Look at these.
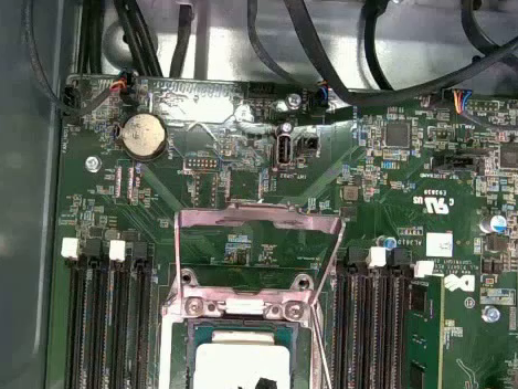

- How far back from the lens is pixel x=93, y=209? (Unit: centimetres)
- 20.3 cm
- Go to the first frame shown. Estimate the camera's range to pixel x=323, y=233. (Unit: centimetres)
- 21.5 cm
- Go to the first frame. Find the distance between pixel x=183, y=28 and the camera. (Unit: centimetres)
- 23.4 cm
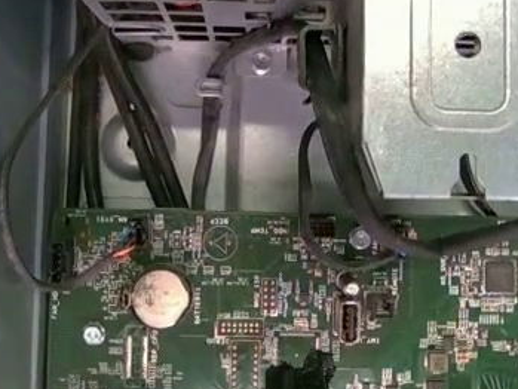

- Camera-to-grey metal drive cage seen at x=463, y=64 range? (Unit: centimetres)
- 13.3 cm
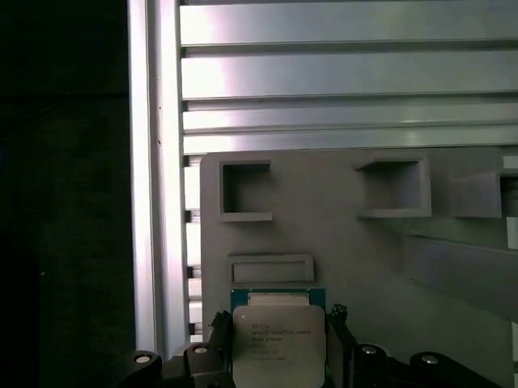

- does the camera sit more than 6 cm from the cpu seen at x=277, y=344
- Yes
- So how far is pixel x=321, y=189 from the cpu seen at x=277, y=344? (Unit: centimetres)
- 11.3 cm
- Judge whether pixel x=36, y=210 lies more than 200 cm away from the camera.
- No
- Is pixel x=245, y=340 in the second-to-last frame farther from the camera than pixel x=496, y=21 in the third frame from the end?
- No
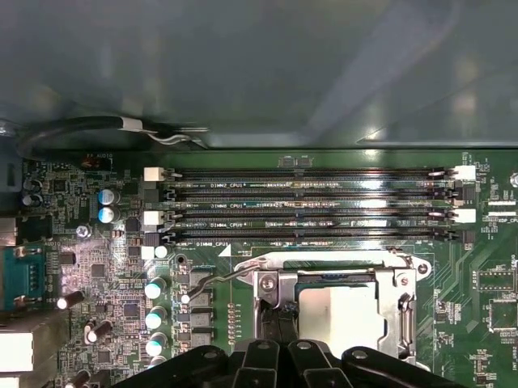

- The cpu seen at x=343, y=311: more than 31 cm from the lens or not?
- No
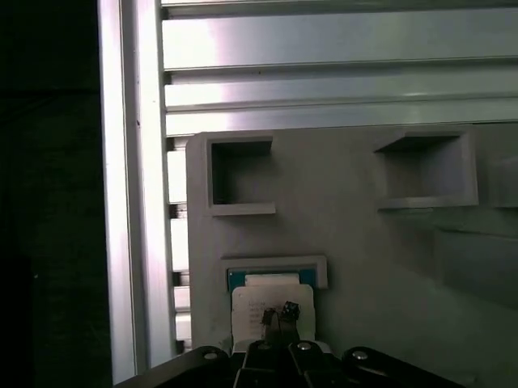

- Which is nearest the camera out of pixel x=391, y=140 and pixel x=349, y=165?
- Pixel x=391, y=140
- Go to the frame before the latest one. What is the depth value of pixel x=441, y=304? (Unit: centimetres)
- 17.1 cm
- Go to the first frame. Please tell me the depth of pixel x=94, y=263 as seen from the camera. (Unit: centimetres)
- 18.8 cm
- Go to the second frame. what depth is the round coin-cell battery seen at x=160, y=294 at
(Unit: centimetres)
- 20.9 cm
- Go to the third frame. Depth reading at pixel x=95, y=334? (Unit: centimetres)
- 102.9 cm
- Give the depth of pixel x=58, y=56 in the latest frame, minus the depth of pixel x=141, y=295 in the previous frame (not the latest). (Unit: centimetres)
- 84.3 cm
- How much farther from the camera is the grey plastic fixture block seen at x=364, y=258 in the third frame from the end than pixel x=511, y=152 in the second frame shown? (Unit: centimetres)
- 9.0 cm
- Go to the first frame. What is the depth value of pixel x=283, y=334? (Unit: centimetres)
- 20.1 cm
